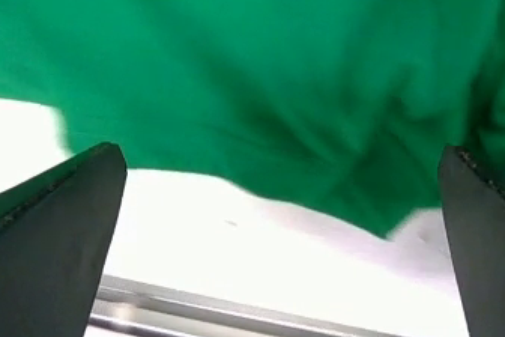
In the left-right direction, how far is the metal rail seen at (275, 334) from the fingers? To line the gripper up with the metal rail seen at (275, 334), it needs to move 0.7 centimetres left.
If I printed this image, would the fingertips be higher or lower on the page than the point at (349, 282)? The fingertips are higher in the image.
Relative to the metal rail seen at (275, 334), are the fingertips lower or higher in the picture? The fingertips are higher in the picture.
